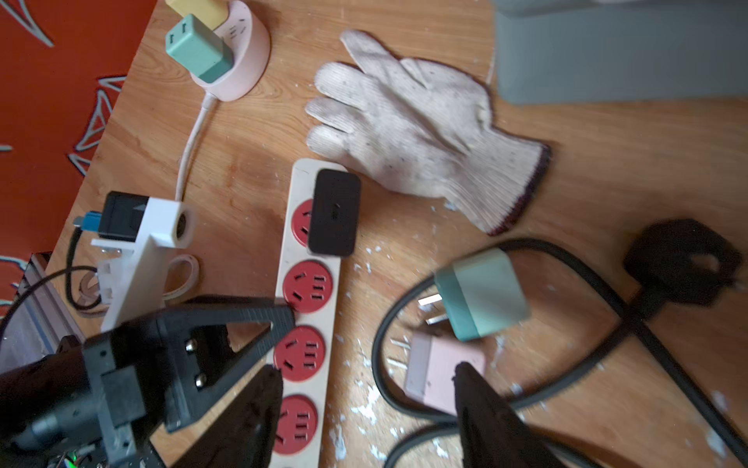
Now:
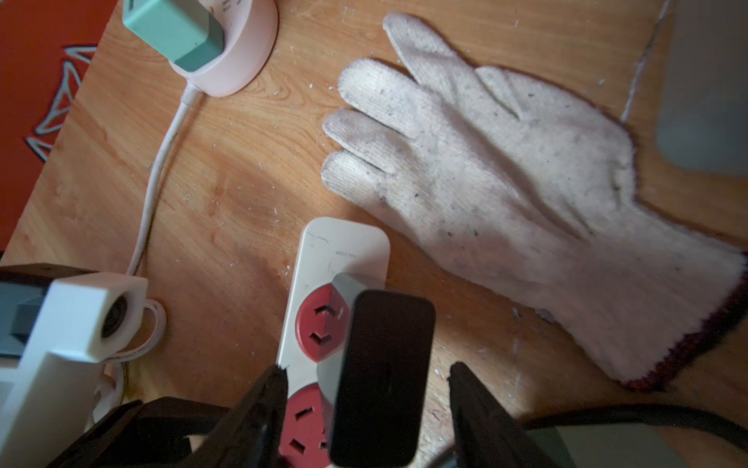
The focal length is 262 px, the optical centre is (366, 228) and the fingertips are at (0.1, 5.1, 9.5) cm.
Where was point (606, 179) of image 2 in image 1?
[472, 115]
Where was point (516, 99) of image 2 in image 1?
[423, 76]
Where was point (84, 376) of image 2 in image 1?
[163, 260]
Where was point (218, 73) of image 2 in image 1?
[229, 83]
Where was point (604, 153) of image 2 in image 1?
[470, 101]
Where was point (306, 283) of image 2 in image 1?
[296, 199]
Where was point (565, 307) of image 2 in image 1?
[454, 192]
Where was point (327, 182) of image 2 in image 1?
[311, 146]
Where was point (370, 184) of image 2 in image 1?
[339, 144]
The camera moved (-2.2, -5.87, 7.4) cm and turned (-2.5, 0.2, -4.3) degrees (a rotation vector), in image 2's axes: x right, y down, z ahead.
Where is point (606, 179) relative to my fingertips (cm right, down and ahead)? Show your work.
Match in image 1: (472, 115)
Lens distortion: small
Corrected for the turn = (472, 115) rotated by (2.5, -0.2, 4.3) degrees = (482, 110)
Disparity in x = 482 - 606 = -124 px
Pixels from centre = 482 - 366 = 116 px
Depth = (focal length · move right - pixels from centre · move ahead) / disparity = (262 · (-2.2) - 116 · 7.4) / (-124) = (-576.4 - 858.4) / (-124) = -1434.8 / (-124) = 11.6 cm
Right of the camera ≈ 10.7 cm
Down from the camera ≈ -2.0 cm
From the fingertips = (right, down, depth) - fingertips = (10.7, -2.0, 11.6) - (0.1, 5.1, 9.5) = (10.6, -7.1, 2.1) cm
Between the fingers? no
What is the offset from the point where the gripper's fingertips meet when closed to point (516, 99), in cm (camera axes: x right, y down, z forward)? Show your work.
Match in image 1: (423, 76)
Lens distortion: small
Corrected for the turn = (423, 76) rotated by (2.5, -0.2, 4.3) degrees = (436, 65)
Disparity in x = 436 - 516 = -80 px
Pixels from centre = 436 - 366 = 70 px
Depth = (focal length · move right - pixels from centre · move ahead) / disparity = (262 · (-2.2) - 70 · 7.4) / (-80) = (-576.4 - 518) / (-80) = -1094.4 / (-80) = 13.7 cm
Right of the camera ≈ 7.9 cm
Down from the camera ≈ -6.2 cm
From the fingertips = (right, down, depth) - fingertips = (7.9, -6.2, 13.7) - (0.1, 5.1, 9.5) = (7.8, -11.3, 4.2) cm
Between the fingers? no
